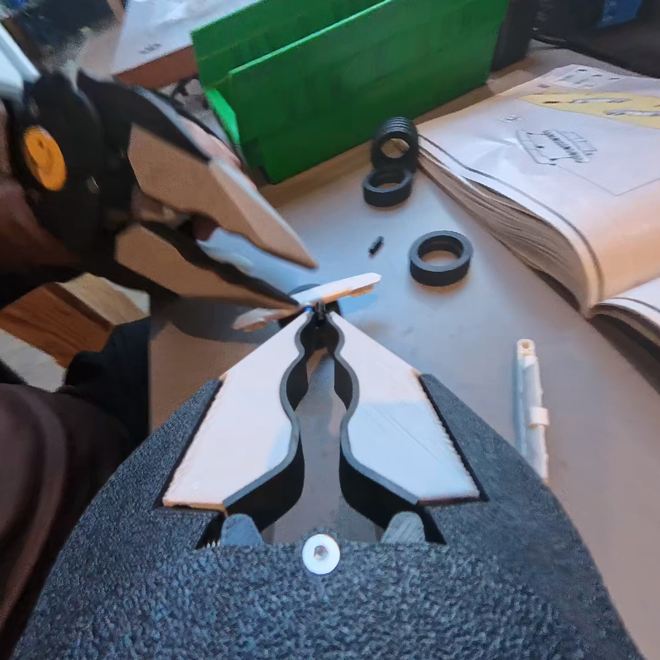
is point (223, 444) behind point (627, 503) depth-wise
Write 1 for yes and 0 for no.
0
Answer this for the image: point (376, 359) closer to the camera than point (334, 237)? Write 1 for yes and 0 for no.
1
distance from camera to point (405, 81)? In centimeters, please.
32.6 cm
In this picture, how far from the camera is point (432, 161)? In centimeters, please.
29.2 cm
